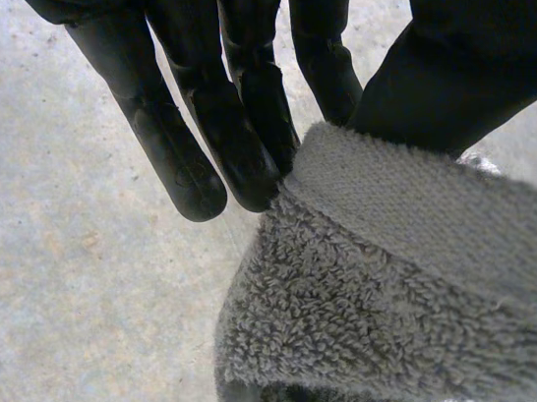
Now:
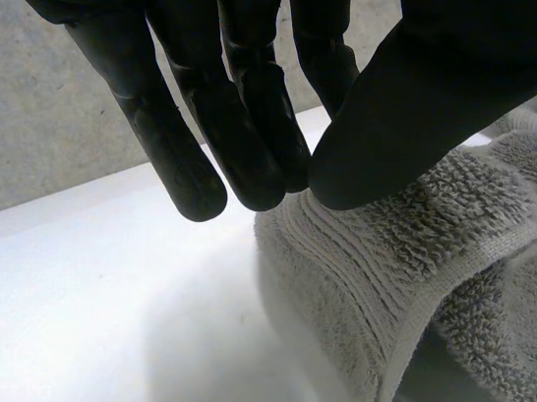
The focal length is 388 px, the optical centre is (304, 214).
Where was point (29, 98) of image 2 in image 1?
[124, 383]
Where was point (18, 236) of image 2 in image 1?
out of view
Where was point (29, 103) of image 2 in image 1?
[124, 387]
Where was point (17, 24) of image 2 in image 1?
[120, 327]
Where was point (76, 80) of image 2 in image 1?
[160, 359]
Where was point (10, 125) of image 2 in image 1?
out of view
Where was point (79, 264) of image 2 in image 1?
out of view
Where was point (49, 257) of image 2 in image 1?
out of view
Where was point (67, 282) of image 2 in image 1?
out of view
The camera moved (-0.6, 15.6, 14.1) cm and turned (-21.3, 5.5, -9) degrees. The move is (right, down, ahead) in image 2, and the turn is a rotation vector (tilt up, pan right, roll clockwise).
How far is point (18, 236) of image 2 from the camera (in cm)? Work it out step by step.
Match in image 1: out of view, so can't triangulate
Estimated depth ≈ 48.4 cm
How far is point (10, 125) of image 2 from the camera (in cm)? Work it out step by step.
Match in image 1: out of view, so can't triangulate
Estimated depth ≈ 57.6 cm
